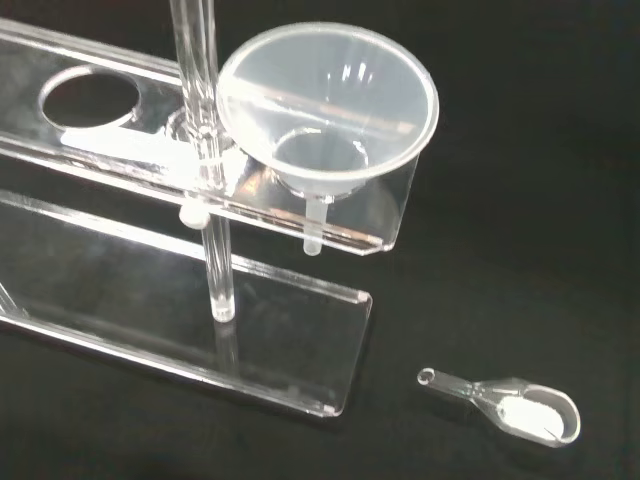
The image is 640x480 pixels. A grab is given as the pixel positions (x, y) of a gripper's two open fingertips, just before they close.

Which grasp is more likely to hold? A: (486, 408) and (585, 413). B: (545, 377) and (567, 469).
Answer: B

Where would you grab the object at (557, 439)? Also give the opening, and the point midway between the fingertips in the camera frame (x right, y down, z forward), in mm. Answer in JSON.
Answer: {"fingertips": [[514, 439], [531, 376]], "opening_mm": 48, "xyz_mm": [133, 110, 408]}

